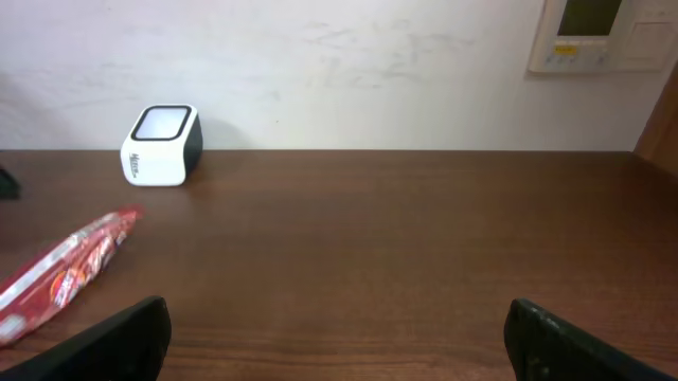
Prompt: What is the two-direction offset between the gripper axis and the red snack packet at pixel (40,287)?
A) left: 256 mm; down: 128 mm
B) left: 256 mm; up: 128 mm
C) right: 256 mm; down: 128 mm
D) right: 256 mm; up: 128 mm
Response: A)

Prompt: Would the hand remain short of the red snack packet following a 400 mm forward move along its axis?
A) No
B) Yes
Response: A)

